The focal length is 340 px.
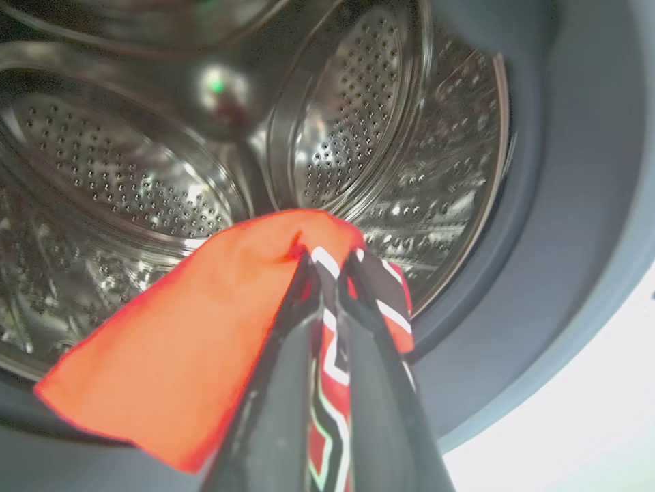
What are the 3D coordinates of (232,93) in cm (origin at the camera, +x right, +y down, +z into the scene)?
(-12.3, -19.4, 42.8)

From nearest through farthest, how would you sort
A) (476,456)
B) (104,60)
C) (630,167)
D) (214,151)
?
(630,167)
(476,456)
(104,60)
(214,151)

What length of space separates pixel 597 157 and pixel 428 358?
180 mm

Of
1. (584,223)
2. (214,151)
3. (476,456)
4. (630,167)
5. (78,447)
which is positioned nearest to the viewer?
(630,167)

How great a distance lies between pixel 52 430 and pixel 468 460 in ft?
0.883

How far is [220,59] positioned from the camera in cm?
39.6

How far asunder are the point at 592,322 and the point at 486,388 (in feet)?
0.264

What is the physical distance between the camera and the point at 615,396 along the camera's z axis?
0.218 m

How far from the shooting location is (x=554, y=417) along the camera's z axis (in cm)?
22.7

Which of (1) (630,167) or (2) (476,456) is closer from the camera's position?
(1) (630,167)

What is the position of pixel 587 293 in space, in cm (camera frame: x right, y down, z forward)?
(12.4, 2.3, 15.6)

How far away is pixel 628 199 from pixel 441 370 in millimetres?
167

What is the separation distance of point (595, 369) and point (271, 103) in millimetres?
428

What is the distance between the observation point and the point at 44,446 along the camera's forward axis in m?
0.176

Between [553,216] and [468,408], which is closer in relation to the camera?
[553,216]

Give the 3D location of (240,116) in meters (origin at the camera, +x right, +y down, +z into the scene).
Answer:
(-0.117, -0.173, 0.448)

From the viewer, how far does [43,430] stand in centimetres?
18.1

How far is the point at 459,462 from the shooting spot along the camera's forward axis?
9.77 inches

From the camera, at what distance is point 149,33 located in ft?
1.174

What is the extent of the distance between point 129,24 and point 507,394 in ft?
1.558

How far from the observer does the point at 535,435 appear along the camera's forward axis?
241mm

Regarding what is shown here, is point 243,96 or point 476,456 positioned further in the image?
point 243,96

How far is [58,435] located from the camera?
0.186 meters
